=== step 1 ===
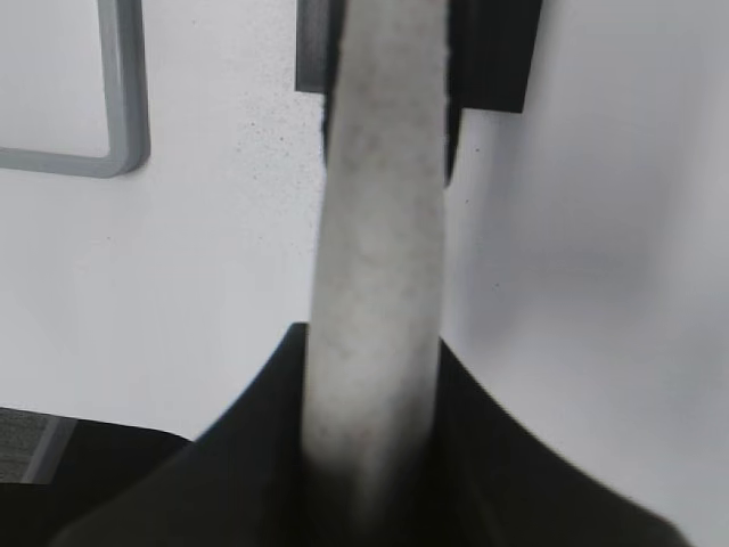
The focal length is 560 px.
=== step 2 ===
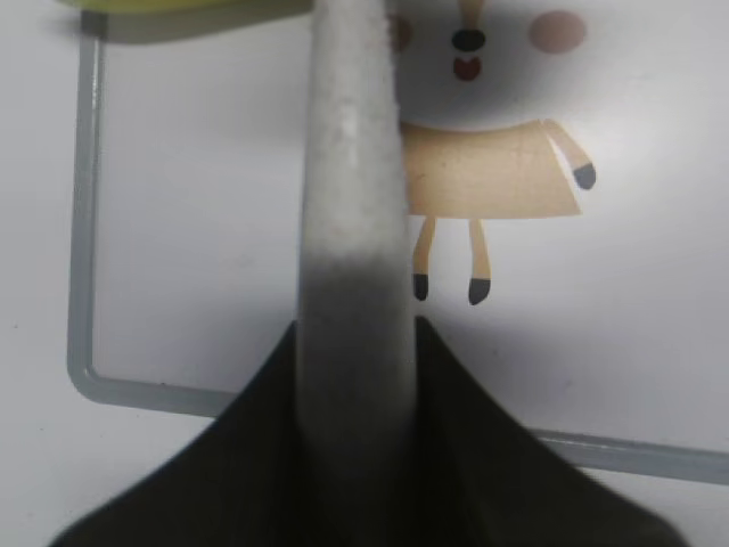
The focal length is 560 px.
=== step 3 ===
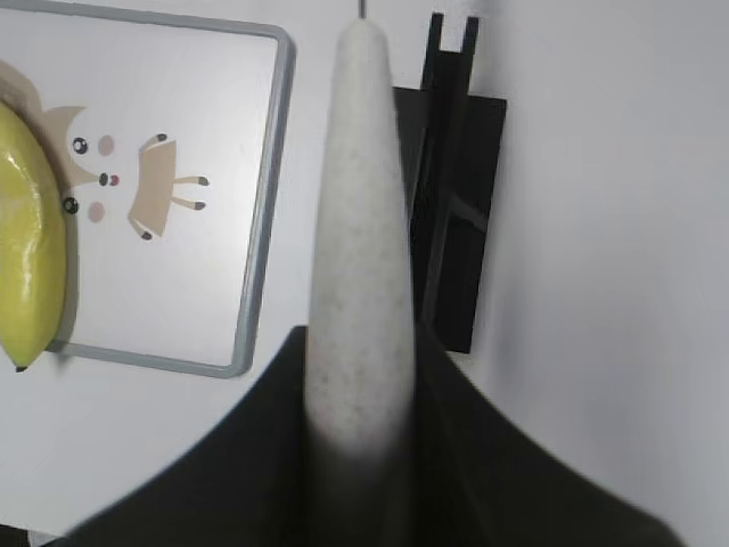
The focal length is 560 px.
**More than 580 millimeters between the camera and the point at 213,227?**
nope

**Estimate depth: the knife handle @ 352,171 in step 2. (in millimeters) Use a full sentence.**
The depth at the knife handle @ 352,171 in step 2 is 89 millimeters.

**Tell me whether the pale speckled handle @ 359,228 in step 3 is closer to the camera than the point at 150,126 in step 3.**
yep

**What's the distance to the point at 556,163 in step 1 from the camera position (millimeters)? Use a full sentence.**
The camera is separated from the point at 556,163 in step 1 by 193 millimeters.

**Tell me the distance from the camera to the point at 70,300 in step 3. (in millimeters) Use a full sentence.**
From the lens, the point at 70,300 in step 3 is about 355 millimeters away.

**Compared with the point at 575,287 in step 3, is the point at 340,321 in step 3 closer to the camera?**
yep

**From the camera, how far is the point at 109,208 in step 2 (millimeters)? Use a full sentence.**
The camera is separated from the point at 109,208 in step 2 by 166 millimeters.

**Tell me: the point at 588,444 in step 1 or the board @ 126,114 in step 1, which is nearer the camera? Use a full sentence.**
Of the point at 588,444 in step 1 and the board @ 126,114 in step 1, the one in front from the camera's view is the board @ 126,114 in step 1.

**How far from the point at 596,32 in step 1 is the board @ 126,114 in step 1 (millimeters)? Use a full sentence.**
A straight line from the board @ 126,114 in step 1 to the point at 596,32 in step 1 would be 158 millimeters long.

